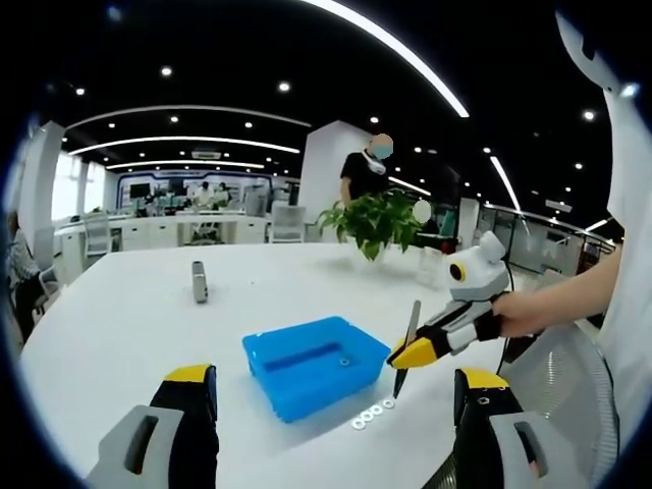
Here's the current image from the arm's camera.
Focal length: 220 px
distant one of point (279,384), point (399,178): point (399,178)
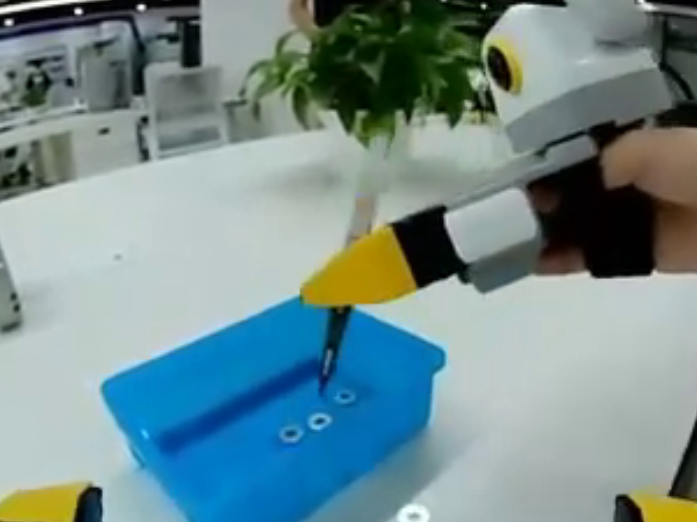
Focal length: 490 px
distant one of point (549,140), point (286,75): point (286,75)
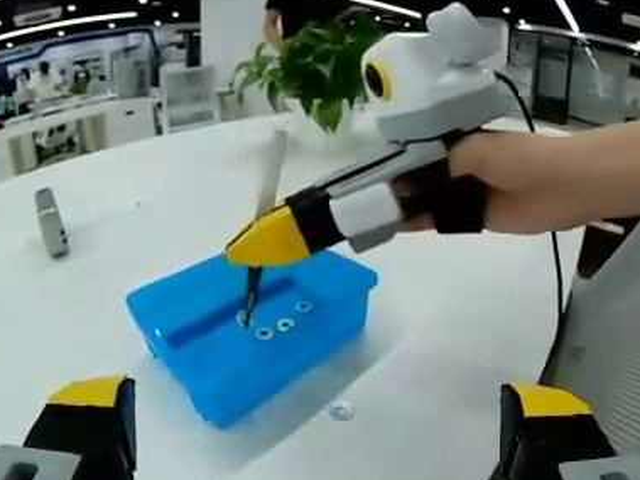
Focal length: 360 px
distant one of point (564,41), point (211,24): point (564,41)
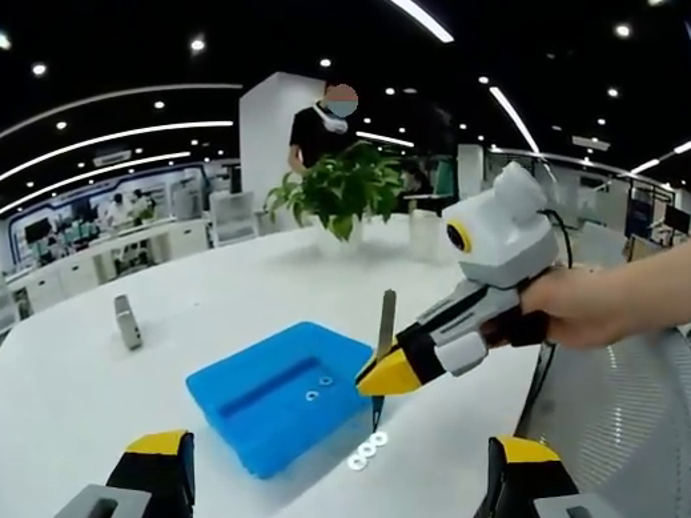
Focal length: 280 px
distant one of point (205,167), point (184,420): point (205,167)
